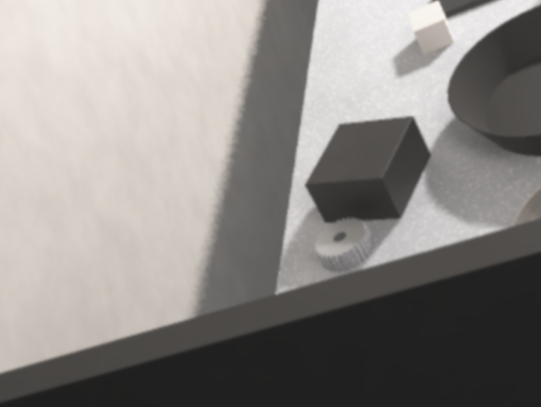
- closer one (the gear at 344,244, the block at 430,27): The gear
- closer to viewer pixel 168,270 vs the box at 369,169: The box at 369,169
- line length pixel 425,76 to pixel 522,24: 0.13 metres
- closer: pixel 532,139 or pixel 424,39: Pixel 532,139
- greater camera distance (pixel 425,76, pixel 519,216): Pixel 425,76
- pixel 211,205 z-depth: 1.75 metres
- measured depth of pixel 522,24: 1.25 metres
